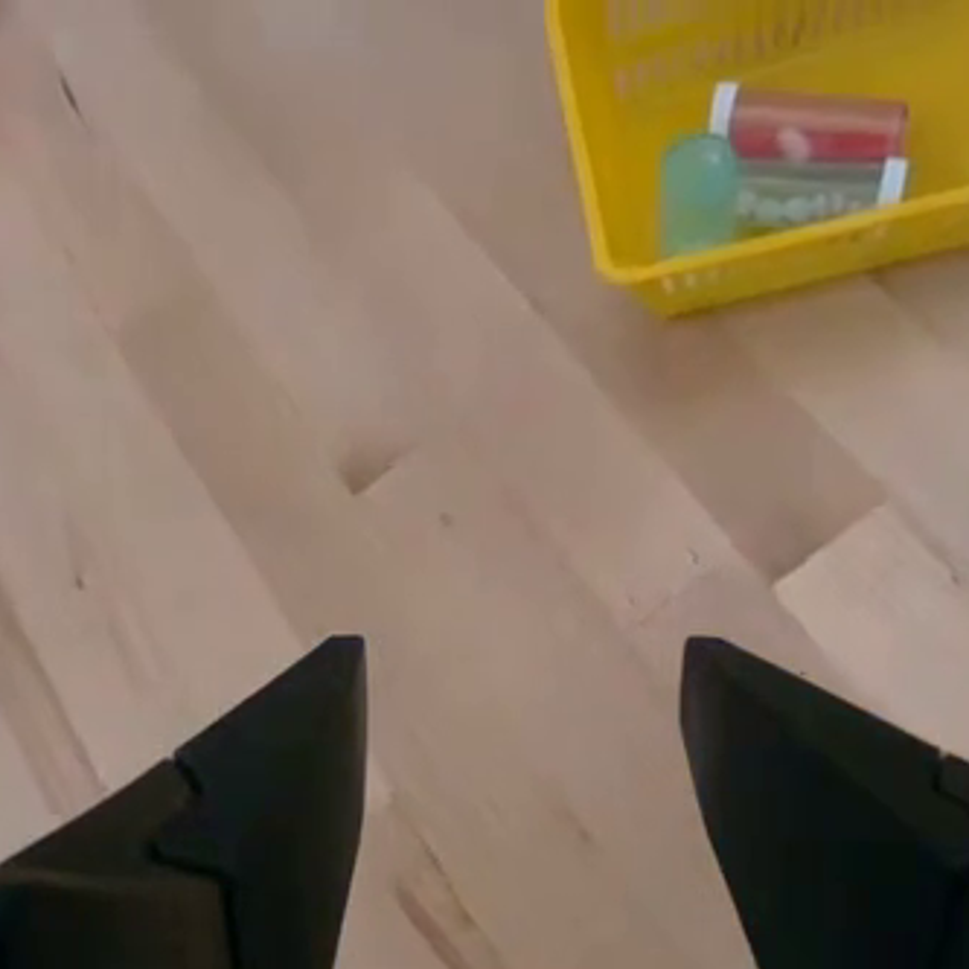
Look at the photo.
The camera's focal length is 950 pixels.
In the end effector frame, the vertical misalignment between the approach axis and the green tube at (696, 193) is 4.7 centimeters up.
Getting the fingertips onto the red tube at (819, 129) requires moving 11.3 centimeters right, 6.7 centimeters up and 24.2 centimeters forward.
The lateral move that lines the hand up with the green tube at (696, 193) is 6.8 centimeters right.
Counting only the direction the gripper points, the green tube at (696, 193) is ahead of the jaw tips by 22.0 centimeters.
